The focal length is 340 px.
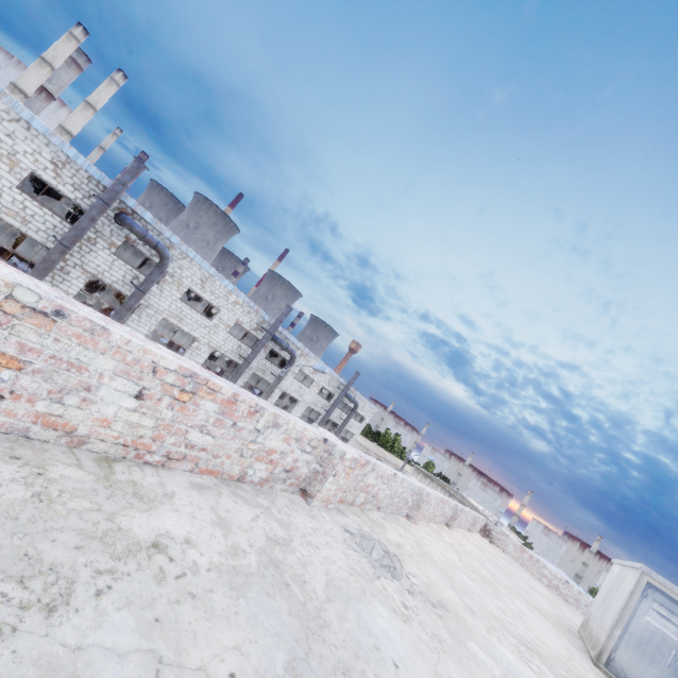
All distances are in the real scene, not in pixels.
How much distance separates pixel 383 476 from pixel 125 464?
4.51 meters

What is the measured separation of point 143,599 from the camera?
1604mm

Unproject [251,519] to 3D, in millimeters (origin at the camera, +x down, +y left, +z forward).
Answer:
(1582, 769, 2981)

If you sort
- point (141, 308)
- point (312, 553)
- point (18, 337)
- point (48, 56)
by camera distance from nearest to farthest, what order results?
point (18, 337) → point (312, 553) → point (141, 308) → point (48, 56)

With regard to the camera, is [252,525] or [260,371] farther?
[260,371]

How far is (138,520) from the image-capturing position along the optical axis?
205 cm

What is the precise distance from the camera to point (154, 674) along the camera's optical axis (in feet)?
4.41

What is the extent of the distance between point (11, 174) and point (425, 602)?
21462 mm

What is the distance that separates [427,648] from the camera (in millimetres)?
3006

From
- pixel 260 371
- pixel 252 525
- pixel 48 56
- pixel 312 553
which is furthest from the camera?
pixel 48 56

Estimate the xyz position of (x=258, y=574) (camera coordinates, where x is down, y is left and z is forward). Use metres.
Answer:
(1.63, 0.56, 2.35)

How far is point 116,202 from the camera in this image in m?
17.8

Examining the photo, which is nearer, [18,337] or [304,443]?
[18,337]

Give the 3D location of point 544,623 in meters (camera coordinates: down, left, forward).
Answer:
(6.40, -4.62, 7.64)

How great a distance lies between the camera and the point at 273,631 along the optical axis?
6.46ft

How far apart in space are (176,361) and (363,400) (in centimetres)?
4070

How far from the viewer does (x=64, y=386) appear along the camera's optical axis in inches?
81.3

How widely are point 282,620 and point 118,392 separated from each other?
5.90ft

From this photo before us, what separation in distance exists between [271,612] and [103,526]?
112cm

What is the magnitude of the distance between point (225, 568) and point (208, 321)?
23636 mm

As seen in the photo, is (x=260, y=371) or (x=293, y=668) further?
(x=260, y=371)

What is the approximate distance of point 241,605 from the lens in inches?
78.3

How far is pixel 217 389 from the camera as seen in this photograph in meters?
2.84
